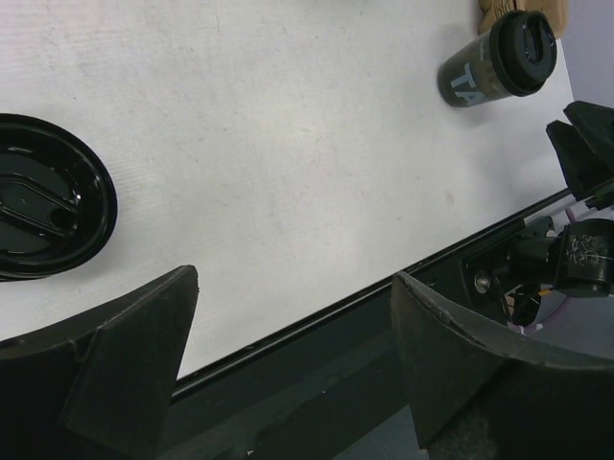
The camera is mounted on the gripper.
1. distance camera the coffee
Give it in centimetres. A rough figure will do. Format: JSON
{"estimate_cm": 38}
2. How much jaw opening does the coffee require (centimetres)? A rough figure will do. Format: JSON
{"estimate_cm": 8}
